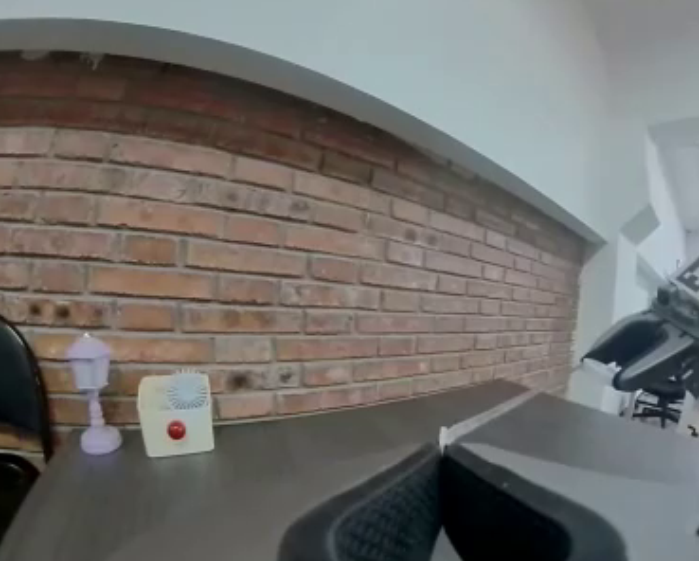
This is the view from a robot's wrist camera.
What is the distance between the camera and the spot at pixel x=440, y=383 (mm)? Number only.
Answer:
790
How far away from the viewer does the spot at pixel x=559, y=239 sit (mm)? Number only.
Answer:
1081
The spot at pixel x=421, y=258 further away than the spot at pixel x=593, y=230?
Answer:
No.
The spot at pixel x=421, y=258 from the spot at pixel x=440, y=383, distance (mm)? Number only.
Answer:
381
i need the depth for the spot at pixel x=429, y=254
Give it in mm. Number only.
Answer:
769
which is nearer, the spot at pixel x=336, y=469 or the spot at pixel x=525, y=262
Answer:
spot at pixel x=336, y=469
